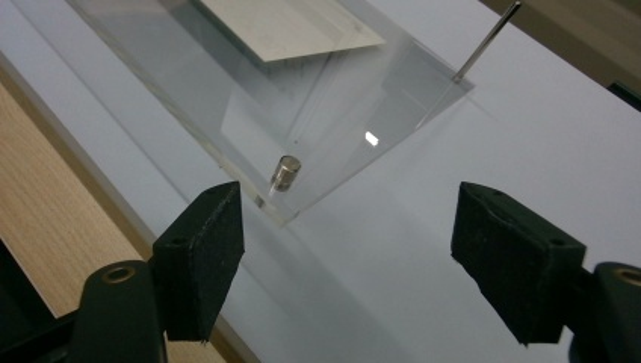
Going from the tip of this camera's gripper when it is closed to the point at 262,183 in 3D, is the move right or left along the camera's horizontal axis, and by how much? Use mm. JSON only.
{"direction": "left", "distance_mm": 38}

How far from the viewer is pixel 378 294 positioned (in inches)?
6.10

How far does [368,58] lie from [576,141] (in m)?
0.202

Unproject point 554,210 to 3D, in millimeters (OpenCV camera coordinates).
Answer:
(153, 20, 213)

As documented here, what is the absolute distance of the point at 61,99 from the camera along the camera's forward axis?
0.533 feet

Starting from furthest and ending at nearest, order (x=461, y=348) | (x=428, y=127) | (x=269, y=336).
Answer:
(x=428, y=127), (x=461, y=348), (x=269, y=336)

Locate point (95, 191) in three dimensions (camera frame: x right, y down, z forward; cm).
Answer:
(-10.2, 0.5, 14.9)

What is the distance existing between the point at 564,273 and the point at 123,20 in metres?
0.251

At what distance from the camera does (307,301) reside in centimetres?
14.2

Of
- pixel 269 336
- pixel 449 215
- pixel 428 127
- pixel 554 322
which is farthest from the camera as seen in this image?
pixel 428 127

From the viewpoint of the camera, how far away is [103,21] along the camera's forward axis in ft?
0.657

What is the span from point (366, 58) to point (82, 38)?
0.184 m

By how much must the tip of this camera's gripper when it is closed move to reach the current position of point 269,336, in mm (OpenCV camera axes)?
(-29, 55, 17)

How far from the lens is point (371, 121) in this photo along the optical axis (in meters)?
0.208

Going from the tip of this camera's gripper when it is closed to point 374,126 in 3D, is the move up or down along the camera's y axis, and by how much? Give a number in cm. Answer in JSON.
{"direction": "up", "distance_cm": 4.1}

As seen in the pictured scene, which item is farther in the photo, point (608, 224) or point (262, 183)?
point (608, 224)

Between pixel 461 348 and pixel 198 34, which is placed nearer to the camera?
pixel 461 348

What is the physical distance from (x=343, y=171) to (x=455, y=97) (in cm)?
13.7

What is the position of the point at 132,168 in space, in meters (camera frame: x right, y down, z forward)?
(-0.088, -0.006, 0.153)

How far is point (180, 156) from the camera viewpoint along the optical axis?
16.5cm

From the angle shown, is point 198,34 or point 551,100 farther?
point 551,100

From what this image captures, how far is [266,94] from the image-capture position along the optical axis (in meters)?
0.199

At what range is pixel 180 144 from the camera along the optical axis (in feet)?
0.552

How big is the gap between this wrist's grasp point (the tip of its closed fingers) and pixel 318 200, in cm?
6.1

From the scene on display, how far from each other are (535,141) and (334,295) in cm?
21.9

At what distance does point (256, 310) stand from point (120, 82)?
0.470 feet

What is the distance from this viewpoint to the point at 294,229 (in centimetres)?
16.1
